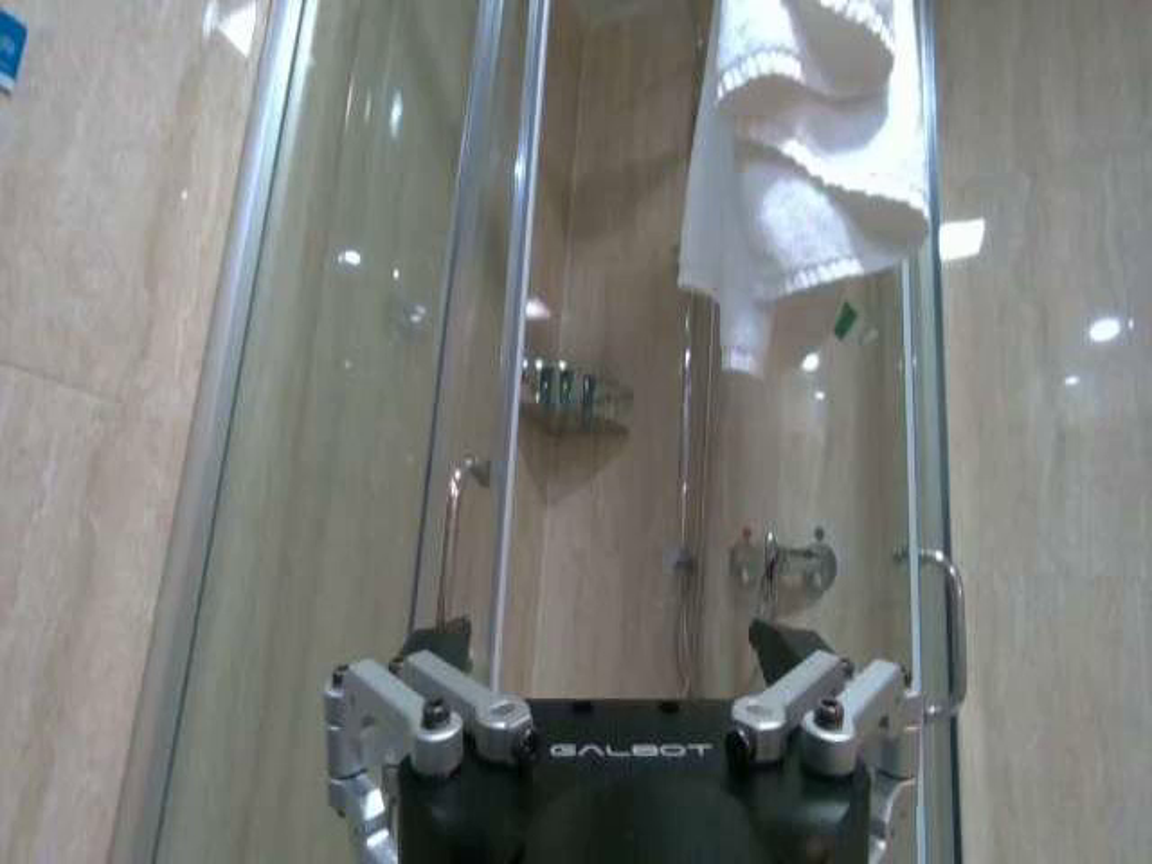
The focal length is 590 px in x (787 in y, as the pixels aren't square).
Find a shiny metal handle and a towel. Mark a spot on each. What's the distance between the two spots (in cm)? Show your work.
Shiny metal handle: at (470, 467), depth ~ 57.4 cm
Towel: at (805, 171), depth ~ 53.4 cm
Difference in the image plane ~ 37.2 cm
Depth difference = 57.4 - 53.4 = 4.0 cm
Distance = sqrt(difference in the image plane**2 + depth difference**2) = sqrt(37.2**2 + 4.0**2) = 37.4 cm
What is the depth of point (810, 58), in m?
0.529
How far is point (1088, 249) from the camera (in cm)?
106.1
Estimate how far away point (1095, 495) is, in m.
0.978
